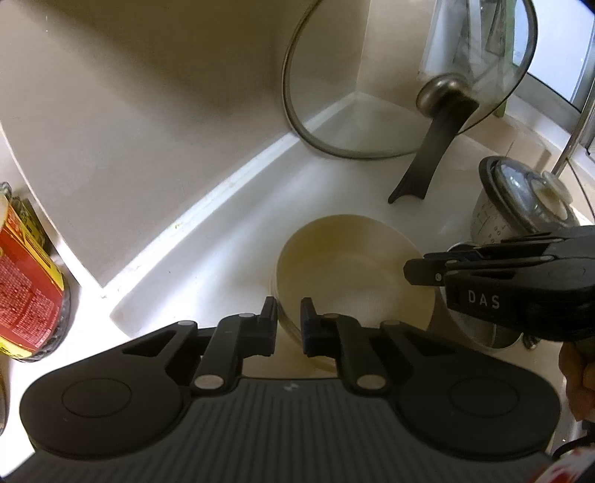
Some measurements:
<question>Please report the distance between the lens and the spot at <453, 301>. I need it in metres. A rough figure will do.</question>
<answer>The spot at <453, 301> is at a depth of 0.13 metres.</answer>
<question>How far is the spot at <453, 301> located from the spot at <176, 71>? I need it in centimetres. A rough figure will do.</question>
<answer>The actual distance between the spot at <453, 301> and the spot at <176, 71> is close to 21 centimetres.</answer>
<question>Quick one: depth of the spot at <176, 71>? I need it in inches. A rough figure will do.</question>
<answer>The spot at <176, 71> has a depth from the camera of 5 inches.</answer>
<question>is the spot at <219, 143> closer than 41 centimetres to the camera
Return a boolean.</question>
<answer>True</answer>
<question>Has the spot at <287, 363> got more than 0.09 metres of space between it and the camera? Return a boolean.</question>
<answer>True</answer>
